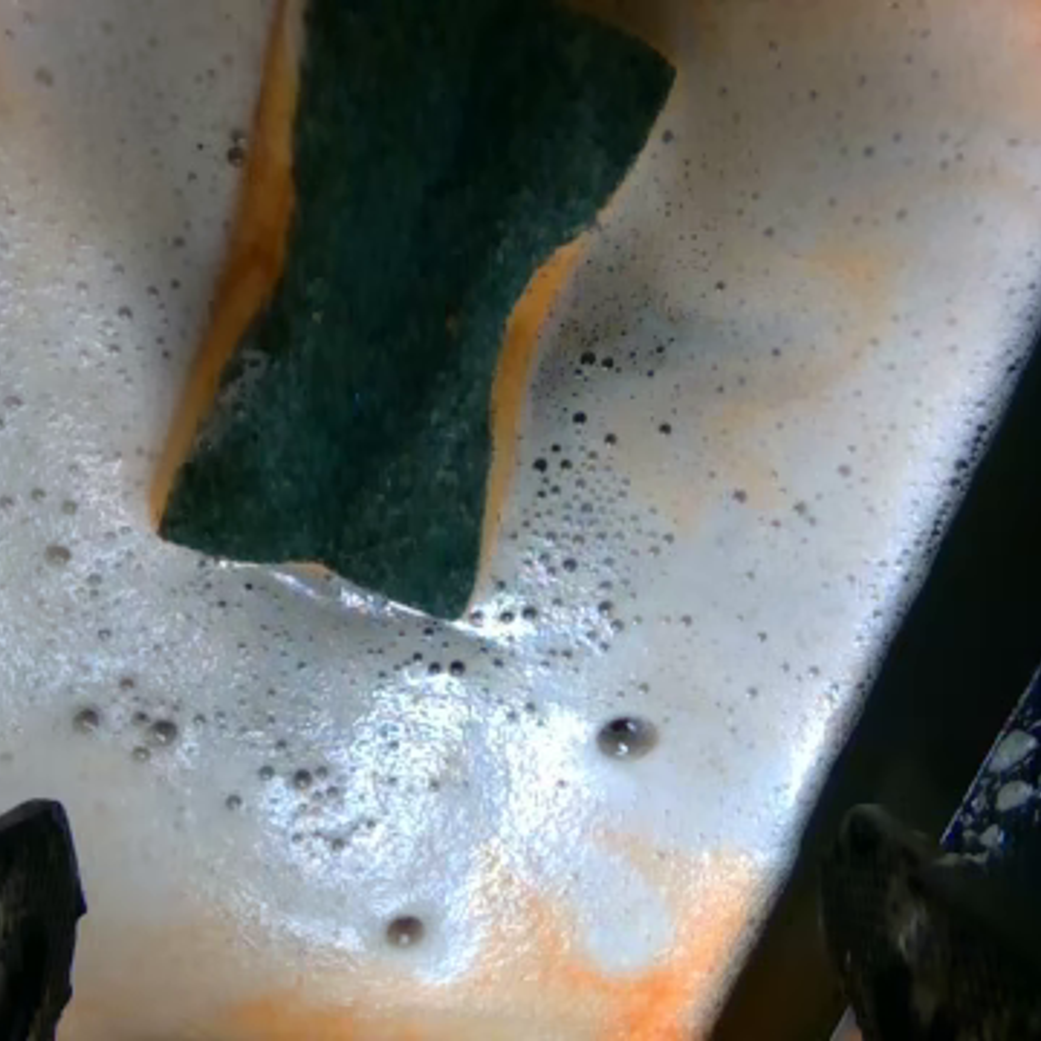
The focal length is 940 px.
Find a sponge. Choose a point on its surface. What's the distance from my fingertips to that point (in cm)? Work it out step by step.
Where the fingertips would meet: pixel (443, 854), depth: about 9.5 cm
Sponge: pixel (455, 117), depth: about 12.3 cm
Ahead = object depth - fingertip depth = 12.3 - 9.5 = 2.8 cm
Right of the fingertips: about 0.1 cm
Down from the fingertips: about -8.7 cm
Straight-line distance = sqrt(ahead^2 + right^2 + down^2) = sqrt(2.8^2 + 0.1^2 + (-8.7)^2) = 9.1 cm
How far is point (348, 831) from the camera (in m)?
0.200
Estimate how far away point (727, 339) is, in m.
0.162
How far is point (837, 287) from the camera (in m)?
0.160
